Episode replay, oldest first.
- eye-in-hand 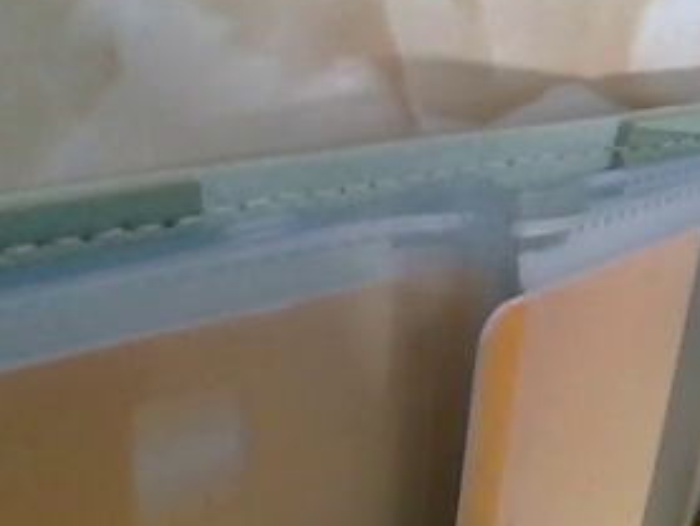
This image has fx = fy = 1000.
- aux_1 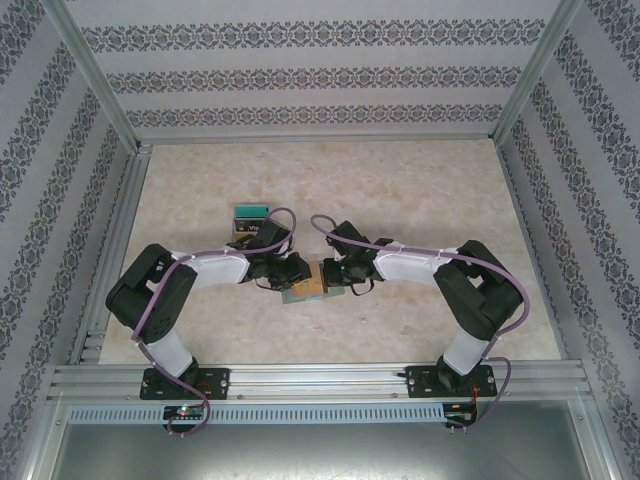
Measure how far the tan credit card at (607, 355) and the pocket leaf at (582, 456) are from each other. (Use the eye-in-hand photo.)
1.1 cm
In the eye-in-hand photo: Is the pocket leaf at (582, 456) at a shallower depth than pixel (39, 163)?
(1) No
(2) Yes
(1)
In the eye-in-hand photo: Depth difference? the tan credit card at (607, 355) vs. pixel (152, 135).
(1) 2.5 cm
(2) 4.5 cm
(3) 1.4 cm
(1)
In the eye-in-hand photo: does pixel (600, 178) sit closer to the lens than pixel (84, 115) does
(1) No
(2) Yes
(1)
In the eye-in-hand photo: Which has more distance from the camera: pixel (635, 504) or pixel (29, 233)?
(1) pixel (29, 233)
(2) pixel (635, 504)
(2)
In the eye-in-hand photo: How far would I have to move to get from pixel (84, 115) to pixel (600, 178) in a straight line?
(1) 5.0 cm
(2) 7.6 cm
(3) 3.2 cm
(1)
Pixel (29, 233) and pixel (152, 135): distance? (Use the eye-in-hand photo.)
1.1 cm
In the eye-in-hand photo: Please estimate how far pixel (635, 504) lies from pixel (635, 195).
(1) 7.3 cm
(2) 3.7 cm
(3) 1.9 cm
(2)
